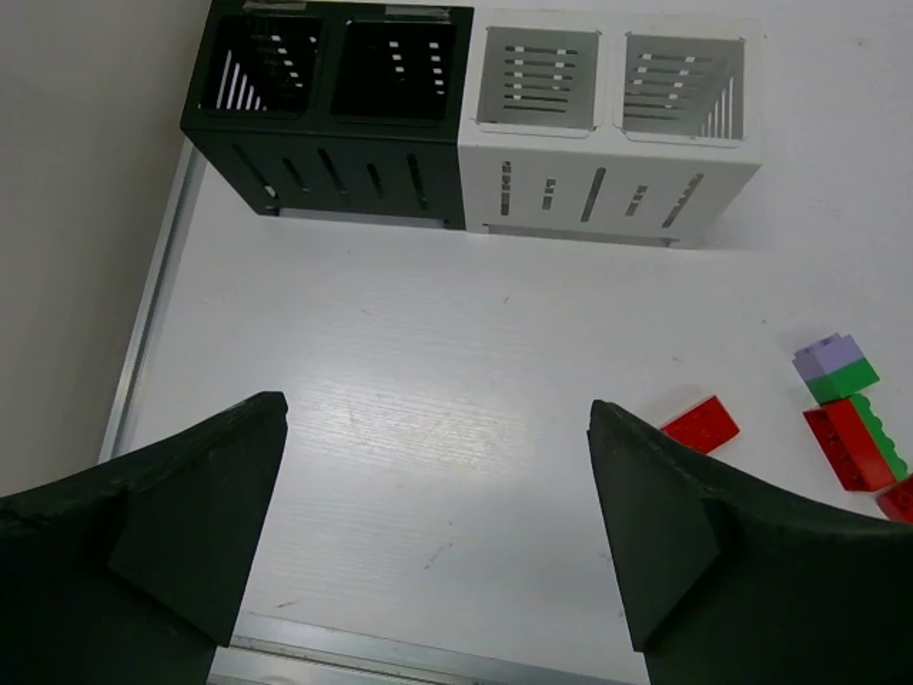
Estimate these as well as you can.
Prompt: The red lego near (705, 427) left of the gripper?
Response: no

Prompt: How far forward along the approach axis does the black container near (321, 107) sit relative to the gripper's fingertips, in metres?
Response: Around 0.272 metres forward.

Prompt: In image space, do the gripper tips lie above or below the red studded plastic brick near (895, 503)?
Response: The gripper tips appear above the red studded plastic brick near (895, 503) in the image.

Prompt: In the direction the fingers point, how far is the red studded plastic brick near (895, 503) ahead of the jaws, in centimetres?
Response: Still 8.5 centimetres.

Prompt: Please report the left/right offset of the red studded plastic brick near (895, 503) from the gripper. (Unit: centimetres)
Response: 31.6 centimetres to the right or so.

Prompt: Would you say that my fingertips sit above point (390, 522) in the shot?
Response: Yes.

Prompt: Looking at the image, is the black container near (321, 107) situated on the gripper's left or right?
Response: For the black container near (321, 107), it's left.

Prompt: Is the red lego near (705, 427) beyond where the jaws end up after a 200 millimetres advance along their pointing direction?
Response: no

